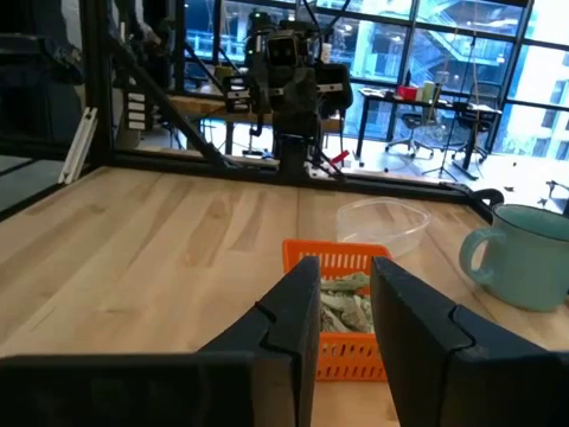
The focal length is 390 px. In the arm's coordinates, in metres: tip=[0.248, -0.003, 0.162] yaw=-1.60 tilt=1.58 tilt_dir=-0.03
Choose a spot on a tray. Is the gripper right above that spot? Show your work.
Tray: at (340, 344)
Spot straight below the gripper: below the image
Offset right in the image ≈ 0.019 m
Offset up in the image ≈ 0.139 m
Image right, in the arm's axes = (cos(yaw), sin(yaw)) = (cos(-1.60), sin(-1.60)) = (-0.029, -1.000)
Image up, in the arm's axes = (-sin(yaw), cos(yaw)) = (1.000, -0.029)
Move = offset right * image right + offset up * image up = 0.019 * (-0.029, -1.000) + 0.139 * (1.000, -0.029) = (0.138, -0.023) m
Goal = tip + move = (0.248, -0.003) + (0.138, -0.023) = (0.386, -0.026) m
Distance to move = sqrt(0.138^2 + (-0.023)^2) = 0.140 m
Lined up (within 0.02 m)? 0.140 >= 0.02, so no
